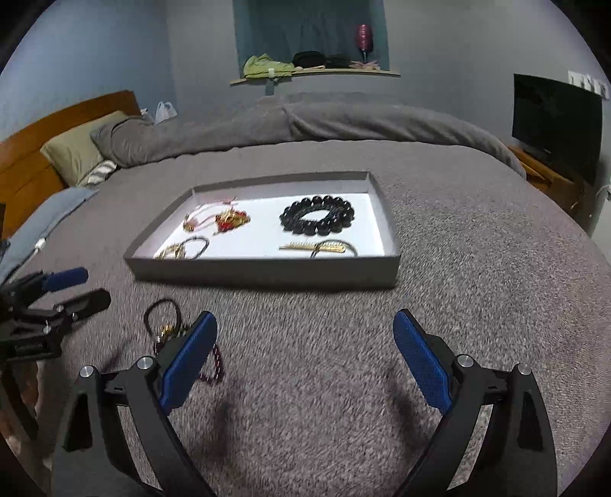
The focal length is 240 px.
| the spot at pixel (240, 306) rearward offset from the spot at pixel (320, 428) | 8.2 centimetres |
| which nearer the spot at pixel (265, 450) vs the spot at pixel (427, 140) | the spot at pixel (265, 450) |
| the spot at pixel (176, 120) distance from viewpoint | 108.7 centimetres |
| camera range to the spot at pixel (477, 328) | 13.4 centimetres |
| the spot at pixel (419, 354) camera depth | 8.1 centimetres |
